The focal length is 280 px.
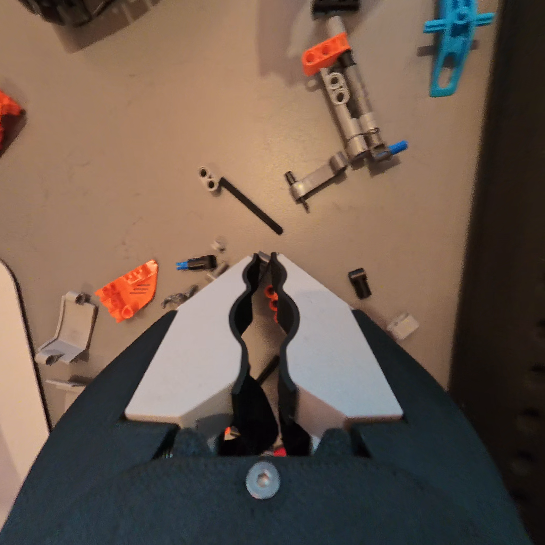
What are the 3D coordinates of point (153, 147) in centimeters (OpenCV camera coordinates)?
(-7.3, -7.6, 17.2)

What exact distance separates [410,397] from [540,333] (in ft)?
0.367

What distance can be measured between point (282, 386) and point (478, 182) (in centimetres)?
14.6

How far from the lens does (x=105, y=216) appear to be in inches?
7.02

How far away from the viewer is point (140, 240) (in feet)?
0.579

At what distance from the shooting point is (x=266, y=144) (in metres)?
0.163

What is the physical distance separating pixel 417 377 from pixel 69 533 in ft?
0.250

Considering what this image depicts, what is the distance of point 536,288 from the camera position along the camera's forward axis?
0.131 m

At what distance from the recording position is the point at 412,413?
6.3cm

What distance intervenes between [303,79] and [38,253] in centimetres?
20.0

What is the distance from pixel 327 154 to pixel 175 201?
93 mm

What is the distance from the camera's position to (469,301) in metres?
0.146

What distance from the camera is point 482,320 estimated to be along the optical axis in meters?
0.141

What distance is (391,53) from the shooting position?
0.499 ft

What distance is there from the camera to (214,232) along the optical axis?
170mm

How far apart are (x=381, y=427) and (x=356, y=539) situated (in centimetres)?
2.3

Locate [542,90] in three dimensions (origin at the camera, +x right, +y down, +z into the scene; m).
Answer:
(0.116, -0.078, 0.128)

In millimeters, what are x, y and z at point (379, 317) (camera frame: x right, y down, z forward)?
(60, 26, 160)
